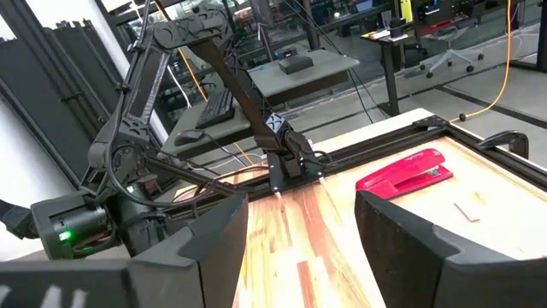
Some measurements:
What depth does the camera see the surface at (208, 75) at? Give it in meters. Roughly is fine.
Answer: In this image, the depth of the surface at (208, 75) is roughly 3.4 m.
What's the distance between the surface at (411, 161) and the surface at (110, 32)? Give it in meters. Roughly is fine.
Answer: Taking depth into account, the surface at (411, 161) and the surface at (110, 32) are 3.6 m apart.
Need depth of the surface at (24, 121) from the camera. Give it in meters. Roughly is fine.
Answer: Along the camera's viewing axis, the surface at (24, 121) is 2.4 m out.
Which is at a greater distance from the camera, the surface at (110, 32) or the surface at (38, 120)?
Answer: Depth comparison of the surface at (110, 32) and the surface at (38, 120): the farther is the surface at (110, 32).
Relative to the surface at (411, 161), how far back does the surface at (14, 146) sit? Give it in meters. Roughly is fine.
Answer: How much farther the surface at (14, 146) is than the surface at (411, 161) from the camera: 1.8 m.
